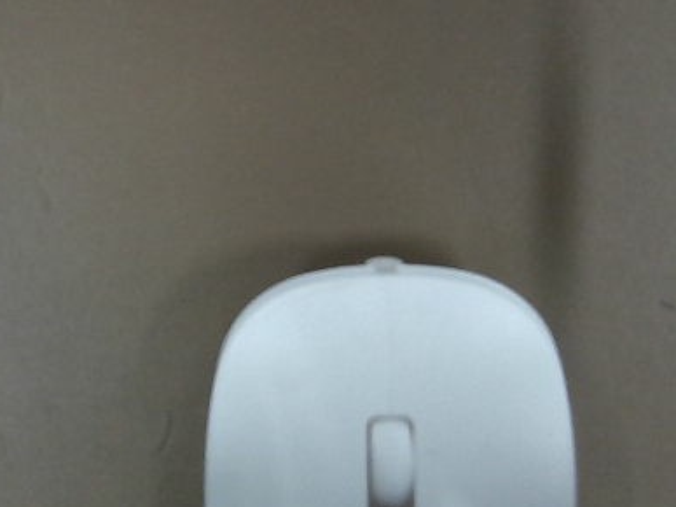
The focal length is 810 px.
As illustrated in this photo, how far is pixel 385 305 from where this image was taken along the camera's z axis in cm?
12.1

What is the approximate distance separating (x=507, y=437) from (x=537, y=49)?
2.34 inches

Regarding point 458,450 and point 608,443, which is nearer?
point 458,450

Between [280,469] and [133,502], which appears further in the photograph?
[133,502]

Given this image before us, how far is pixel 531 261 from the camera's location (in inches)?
5.31

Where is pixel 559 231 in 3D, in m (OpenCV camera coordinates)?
(0.036, -0.004, 0.133)

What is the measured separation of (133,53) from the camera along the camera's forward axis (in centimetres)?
12.4

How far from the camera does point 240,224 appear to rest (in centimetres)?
13.3

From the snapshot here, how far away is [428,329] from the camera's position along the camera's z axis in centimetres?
12.2

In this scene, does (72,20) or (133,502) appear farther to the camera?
(133,502)

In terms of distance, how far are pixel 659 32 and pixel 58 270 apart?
10.3cm

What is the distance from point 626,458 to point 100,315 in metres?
0.10

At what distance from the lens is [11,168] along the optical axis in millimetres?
130

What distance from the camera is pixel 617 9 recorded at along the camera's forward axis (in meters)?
0.12

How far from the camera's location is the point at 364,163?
13.0cm

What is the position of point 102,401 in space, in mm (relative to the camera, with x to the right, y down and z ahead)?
(-42, 26, 143)

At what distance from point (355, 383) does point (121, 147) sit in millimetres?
53

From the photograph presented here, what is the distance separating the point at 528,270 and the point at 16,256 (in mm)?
86

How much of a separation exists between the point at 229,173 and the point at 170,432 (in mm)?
49

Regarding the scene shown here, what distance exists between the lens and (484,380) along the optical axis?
0.12 m

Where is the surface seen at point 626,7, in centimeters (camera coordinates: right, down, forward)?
(4.3, -3.7, 12.2)
